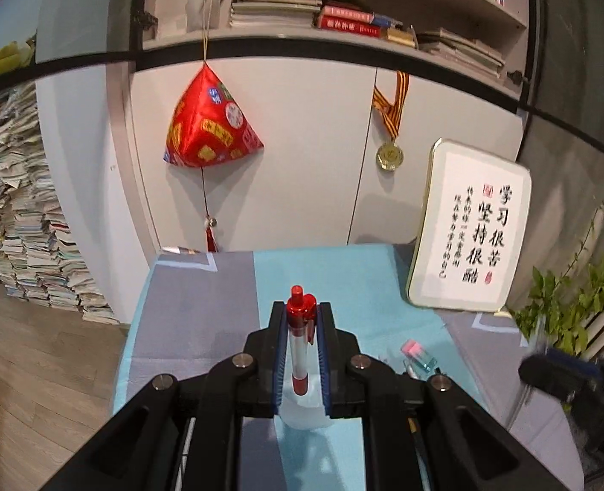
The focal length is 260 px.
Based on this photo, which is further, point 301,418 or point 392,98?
point 392,98

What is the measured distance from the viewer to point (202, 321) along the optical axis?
1.011 ft

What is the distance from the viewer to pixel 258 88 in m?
0.440

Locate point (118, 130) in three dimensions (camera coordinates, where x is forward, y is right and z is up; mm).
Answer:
(402, -380, 236)

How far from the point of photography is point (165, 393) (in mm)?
58

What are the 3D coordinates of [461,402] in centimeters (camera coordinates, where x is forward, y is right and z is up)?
(5.2, 4.3, -4.3)

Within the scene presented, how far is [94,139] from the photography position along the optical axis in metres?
0.377

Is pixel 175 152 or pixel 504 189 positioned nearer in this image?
pixel 504 189

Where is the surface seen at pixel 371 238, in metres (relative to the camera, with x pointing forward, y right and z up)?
(0.714, 0.195, 0.020)

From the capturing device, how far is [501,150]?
56.9 cm

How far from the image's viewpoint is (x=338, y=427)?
218 millimetres

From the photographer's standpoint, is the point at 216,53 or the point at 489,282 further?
the point at 216,53

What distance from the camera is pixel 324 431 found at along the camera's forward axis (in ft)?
0.699

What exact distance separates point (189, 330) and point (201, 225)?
376 millimetres

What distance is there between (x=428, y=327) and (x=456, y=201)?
17.8 centimetres

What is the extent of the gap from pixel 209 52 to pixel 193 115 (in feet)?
0.590

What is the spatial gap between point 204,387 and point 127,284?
744 mm

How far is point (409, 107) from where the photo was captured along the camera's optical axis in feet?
1.612

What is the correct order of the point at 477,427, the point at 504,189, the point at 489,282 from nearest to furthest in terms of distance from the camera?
1. the point at 477,427
2. the point at 504,189
3. the point at 489,282

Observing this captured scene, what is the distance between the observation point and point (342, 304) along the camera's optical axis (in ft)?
1.146

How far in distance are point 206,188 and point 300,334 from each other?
521mm

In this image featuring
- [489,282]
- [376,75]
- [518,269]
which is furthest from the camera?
[518,269]

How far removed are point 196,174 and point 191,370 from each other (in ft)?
1.398
